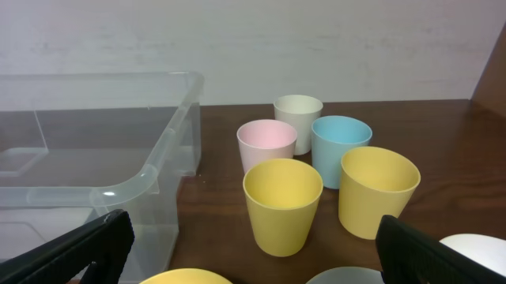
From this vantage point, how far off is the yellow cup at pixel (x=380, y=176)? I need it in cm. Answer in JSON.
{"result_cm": 29.6}

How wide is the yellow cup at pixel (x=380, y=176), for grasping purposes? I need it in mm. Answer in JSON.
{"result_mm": 65}

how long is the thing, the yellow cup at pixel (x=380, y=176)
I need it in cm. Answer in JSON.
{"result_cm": 10.0}

